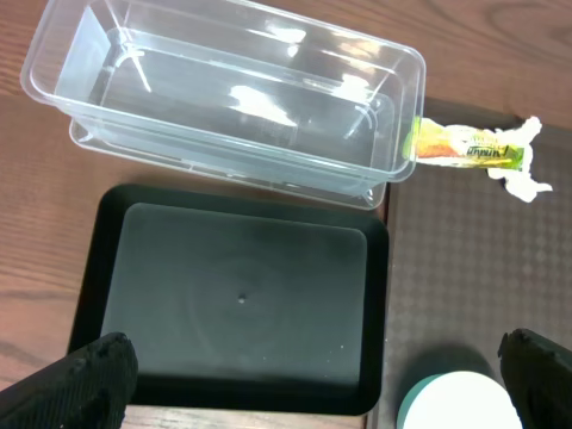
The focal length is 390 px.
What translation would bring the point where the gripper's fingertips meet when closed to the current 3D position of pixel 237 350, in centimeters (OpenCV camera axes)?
(-5.2, 9.7, 27.9)

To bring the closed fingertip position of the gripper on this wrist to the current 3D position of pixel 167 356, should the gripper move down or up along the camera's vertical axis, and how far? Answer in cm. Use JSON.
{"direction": "down", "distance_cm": 9.9}

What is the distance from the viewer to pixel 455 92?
0.461 m

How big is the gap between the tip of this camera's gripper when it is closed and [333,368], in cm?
31.0

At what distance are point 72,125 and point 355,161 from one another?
29.6 cm

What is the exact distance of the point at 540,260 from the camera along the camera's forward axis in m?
0.422

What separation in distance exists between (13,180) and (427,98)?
448mm

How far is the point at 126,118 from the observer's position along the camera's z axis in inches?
12.33

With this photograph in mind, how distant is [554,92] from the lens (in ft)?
1.565

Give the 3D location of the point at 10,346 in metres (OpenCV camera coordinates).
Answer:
(-0.244, 0.117, 0.359)

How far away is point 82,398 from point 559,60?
62.8 cm

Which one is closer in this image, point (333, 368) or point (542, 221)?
point (333, 368)

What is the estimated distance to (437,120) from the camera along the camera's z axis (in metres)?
0.445

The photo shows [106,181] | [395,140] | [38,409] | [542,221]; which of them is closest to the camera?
[38,409]

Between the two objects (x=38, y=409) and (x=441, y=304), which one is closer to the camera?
(x=38, y=409)

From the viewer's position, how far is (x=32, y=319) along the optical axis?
0.365 m

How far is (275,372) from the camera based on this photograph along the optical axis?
37.3cm

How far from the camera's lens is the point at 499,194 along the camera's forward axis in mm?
434

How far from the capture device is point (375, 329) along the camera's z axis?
38.6cm

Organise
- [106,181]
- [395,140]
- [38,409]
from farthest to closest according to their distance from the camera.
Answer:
[106,181]
[395,140]
[38,409]

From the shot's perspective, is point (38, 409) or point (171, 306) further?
point (171, 306)

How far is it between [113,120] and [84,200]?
0.111 meters

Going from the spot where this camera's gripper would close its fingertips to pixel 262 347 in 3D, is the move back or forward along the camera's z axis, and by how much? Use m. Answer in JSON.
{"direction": "forward", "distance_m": 0.282}

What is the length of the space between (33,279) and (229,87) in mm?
269

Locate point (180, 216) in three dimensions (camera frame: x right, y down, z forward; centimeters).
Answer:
(-10.5, 0.2, 39.7)

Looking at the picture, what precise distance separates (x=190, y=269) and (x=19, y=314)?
0.153 metres

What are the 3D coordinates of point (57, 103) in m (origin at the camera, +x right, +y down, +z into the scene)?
(-0.175, -0.086, 0.310)
